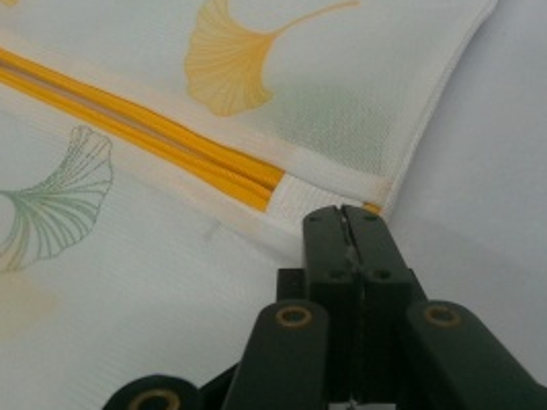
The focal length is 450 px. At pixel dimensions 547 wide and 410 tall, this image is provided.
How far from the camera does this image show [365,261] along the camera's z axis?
0.076 meters

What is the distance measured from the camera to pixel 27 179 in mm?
154

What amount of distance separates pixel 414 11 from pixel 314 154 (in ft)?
0.190

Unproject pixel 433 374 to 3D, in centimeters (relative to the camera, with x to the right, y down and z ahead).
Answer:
(2.1, 2.2, 5.7)

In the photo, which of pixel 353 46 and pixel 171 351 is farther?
pixel 353 46

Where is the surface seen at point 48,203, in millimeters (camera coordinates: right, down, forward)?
(-71, 0, 146)

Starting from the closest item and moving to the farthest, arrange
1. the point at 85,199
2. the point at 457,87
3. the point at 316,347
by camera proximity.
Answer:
1. the point at 316,347
2. the point at 457,87
3. the point at 85,199

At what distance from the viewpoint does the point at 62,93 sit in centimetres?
16.7

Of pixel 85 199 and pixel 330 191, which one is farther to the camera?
pixel 85 199

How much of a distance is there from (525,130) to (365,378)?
3.09 inches

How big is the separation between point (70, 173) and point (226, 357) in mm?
84

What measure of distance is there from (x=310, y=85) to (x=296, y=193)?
0.121 feet

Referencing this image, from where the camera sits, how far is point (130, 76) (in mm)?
160

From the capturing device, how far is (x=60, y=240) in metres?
0.138

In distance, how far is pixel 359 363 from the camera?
0.242 feet

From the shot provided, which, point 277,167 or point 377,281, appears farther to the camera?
point 277,167

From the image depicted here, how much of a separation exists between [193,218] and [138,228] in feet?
0.057

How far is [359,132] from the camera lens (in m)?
0.123

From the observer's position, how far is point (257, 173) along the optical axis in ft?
0.412

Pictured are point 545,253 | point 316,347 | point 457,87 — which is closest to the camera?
point 316,347

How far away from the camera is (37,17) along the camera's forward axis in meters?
0.193

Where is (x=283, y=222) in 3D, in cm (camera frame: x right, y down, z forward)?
(0.3, 0.4, 11.1)

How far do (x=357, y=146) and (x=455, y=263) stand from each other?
40 millimetres
